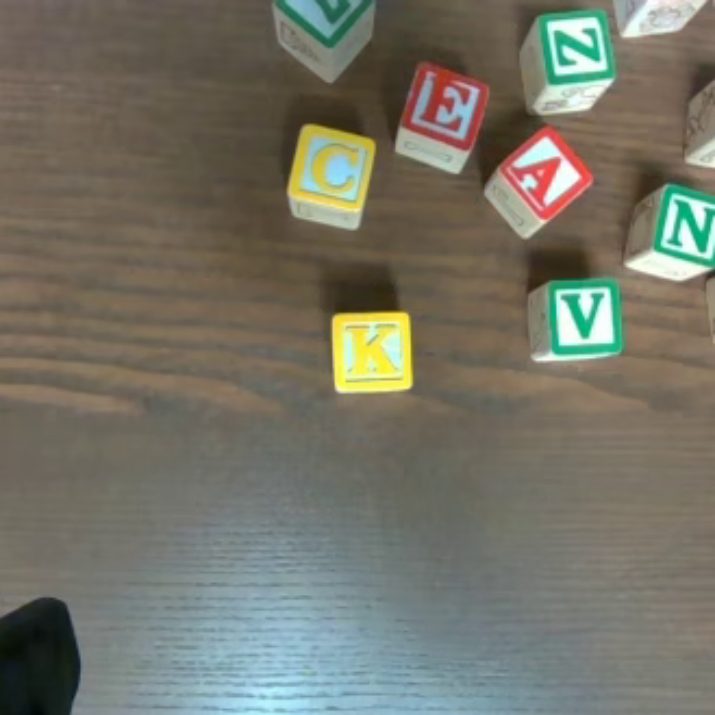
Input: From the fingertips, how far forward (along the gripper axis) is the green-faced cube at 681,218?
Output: 22.0 cm
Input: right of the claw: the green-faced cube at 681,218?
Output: Yes
